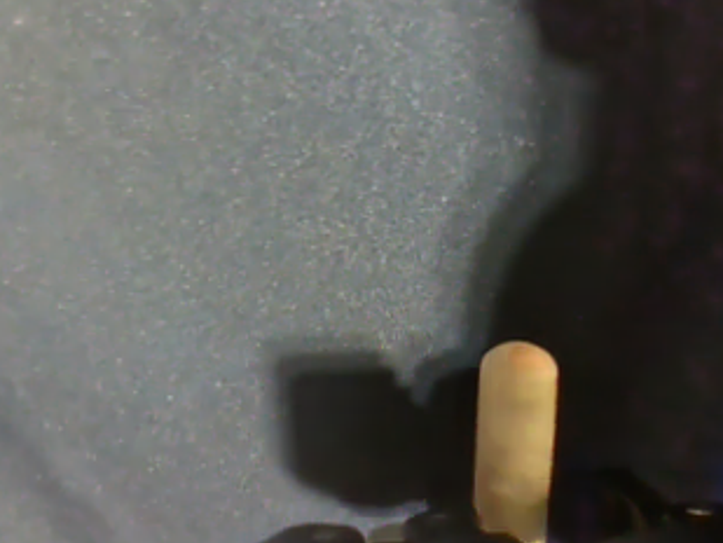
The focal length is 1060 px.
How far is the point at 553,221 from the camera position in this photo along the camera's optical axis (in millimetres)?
205

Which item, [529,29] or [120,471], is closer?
[529,29]

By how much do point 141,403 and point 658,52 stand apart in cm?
12.4

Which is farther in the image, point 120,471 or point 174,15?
point 120,471

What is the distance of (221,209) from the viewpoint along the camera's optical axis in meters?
0.207

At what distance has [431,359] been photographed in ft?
0.704

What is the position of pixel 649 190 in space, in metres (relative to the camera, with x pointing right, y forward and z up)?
(0.055, 0.202, 0.015)

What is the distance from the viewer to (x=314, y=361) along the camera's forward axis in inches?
8.50

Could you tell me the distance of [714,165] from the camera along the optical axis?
20.0cm

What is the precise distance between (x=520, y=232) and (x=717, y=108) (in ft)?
0.140

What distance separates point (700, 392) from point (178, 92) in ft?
0.390

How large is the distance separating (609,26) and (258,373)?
0.097 metres

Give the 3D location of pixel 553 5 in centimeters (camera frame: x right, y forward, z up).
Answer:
(3.5, 19.2, 4.8)

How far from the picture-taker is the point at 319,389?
0.714 ft

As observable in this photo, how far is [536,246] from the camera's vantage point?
20.6 cm

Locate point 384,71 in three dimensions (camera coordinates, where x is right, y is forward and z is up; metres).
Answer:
(0.004, 0.197, 0.038)

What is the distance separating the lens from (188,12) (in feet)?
0.643

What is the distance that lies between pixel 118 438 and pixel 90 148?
0.203 ft

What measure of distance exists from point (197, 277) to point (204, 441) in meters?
0.036

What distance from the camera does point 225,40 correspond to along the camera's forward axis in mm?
197
